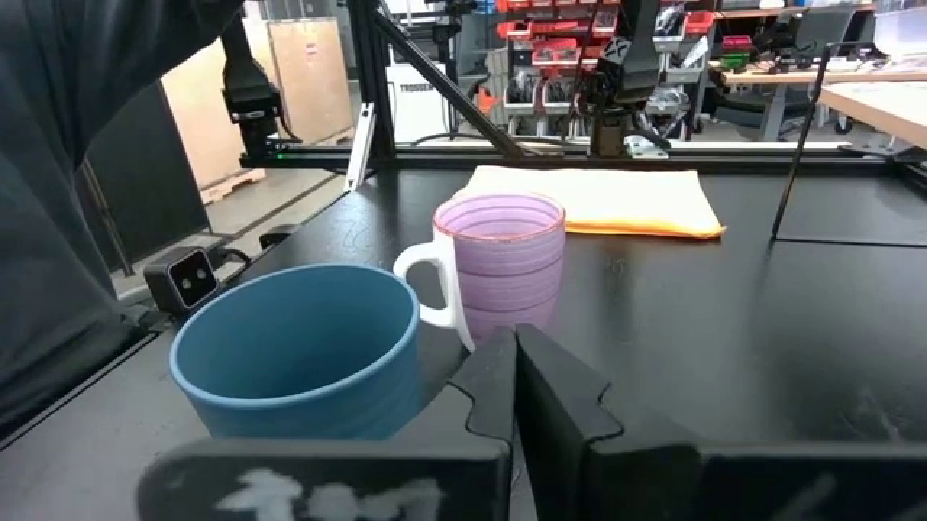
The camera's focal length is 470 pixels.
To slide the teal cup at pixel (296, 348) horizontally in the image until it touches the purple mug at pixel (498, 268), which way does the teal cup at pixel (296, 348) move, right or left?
Right.

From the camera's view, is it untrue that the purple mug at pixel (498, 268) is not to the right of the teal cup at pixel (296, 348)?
Yes.

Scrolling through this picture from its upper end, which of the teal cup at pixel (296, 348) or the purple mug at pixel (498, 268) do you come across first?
The purple mug.

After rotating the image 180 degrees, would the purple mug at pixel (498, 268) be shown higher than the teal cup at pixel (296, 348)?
No.

